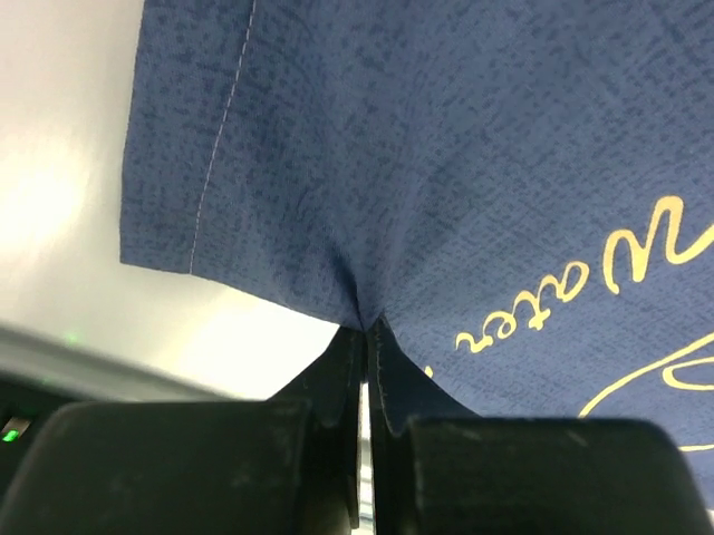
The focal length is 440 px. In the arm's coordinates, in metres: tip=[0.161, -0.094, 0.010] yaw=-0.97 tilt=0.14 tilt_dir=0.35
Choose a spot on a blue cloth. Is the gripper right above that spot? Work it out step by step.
Blue cloth: pixel (422, 162)
Spot straight below the gripper: (365, 324)
Gap right in the image ≈ 0.014 m
Gap up in the image ≈ 0.062 m
Image right, in the arm's axes = (cos(yaw), sin(yaw)) = (cos(-0.97), sin(-0.97)) = (0.565, -0.825)
Image up, in the arm's axes = (-sin(yaw), cos(yaw)) = (0.825, 0.565)
Move = gap right × image right + gap up × image up = 0.014 × (0.565, -0.825) + 0.062 × (0.825, 0.565) = (0.059, 0.023) m
New position = tip + move = (0.161, -0.094) + (0.059, 0.023) = (0.220, -0.071) m
Distance to move = √(0.059² + 0.023²) = 0.063 m
Lined up (within 0.02 m)? 0.063 ≥ 0.02, so no
